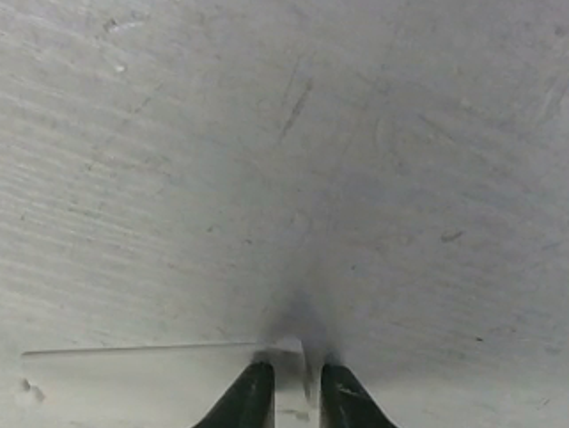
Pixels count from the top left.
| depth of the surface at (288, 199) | 11.6 cm |
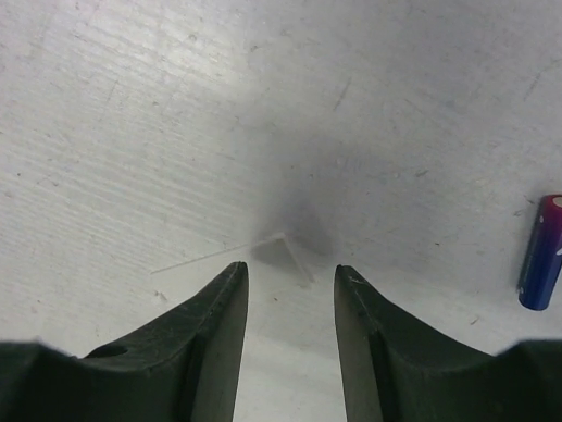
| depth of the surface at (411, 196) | 14.0 cm |
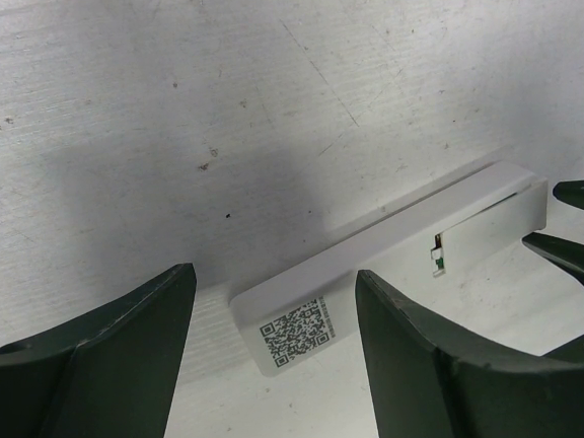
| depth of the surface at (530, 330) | 28.1 cm |
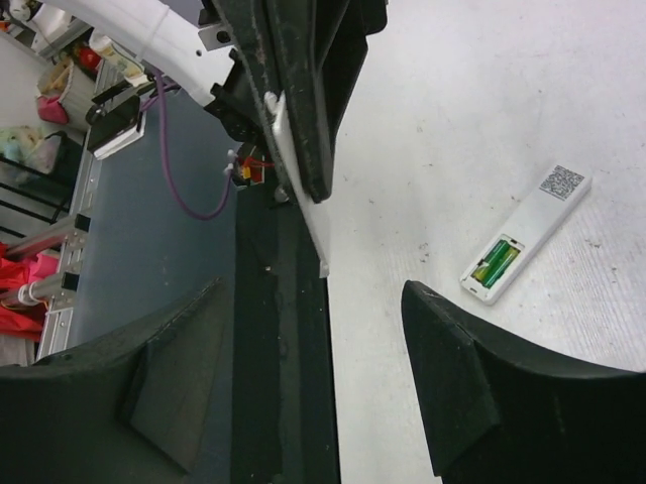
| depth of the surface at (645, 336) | 30.8 cm |
